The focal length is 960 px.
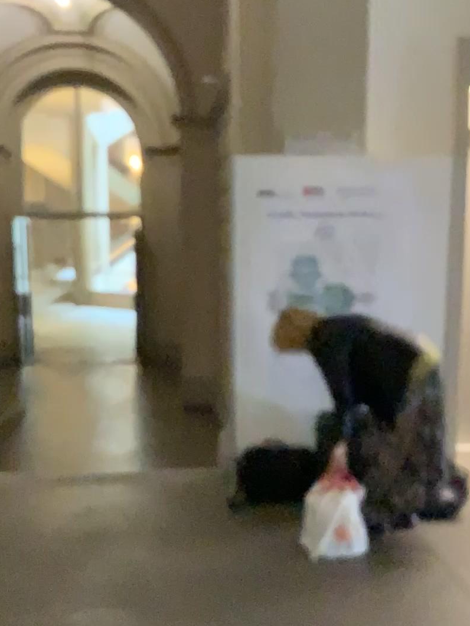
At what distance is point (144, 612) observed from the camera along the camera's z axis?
3774 millimetres

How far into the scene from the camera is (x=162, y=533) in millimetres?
4796

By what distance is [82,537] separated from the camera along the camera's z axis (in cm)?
470

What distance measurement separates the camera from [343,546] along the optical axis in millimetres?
4410

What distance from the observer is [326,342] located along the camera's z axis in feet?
15.6

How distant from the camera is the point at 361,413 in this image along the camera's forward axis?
4.70 m

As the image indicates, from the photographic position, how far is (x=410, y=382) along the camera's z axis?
4629 millimetres

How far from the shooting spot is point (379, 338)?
4686mm
